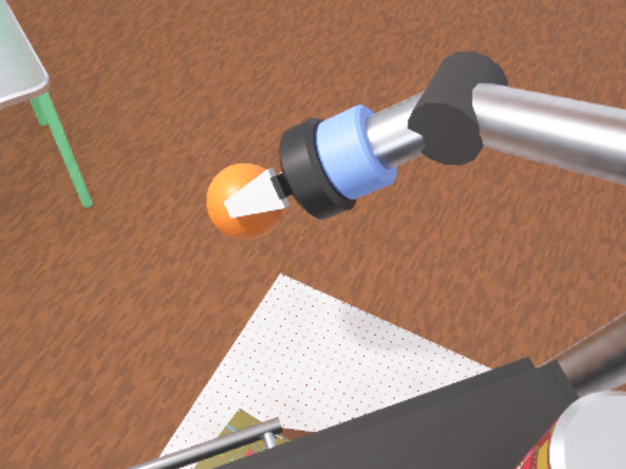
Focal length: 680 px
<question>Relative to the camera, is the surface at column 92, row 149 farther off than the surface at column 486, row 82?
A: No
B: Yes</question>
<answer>B</answer>
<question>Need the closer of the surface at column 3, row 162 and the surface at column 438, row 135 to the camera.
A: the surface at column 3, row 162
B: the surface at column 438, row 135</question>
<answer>B</answer>
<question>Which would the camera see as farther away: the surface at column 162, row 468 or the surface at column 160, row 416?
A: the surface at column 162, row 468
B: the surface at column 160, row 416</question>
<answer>B</answer>
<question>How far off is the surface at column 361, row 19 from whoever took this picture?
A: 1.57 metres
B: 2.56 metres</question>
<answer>B</answer>
